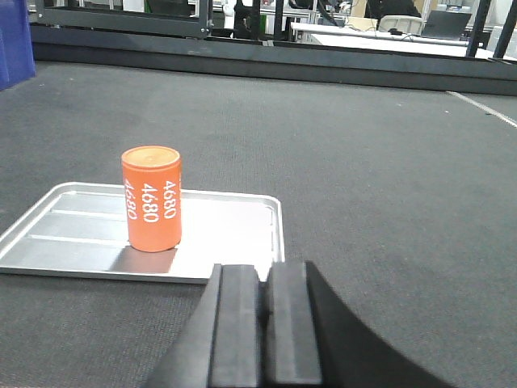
longest dimension the orange capacitor at (x=151, y=198)
Measure in cm.
about 9.0 cm
need width of the orange capacitor at (x=151, y=198)
Measure in cm.
about 4.4 cm
How far does the orange capacitor at (x=151, y=198) sit from the silver tray at (x=235, y=243) in cm?
about 8.7 cm
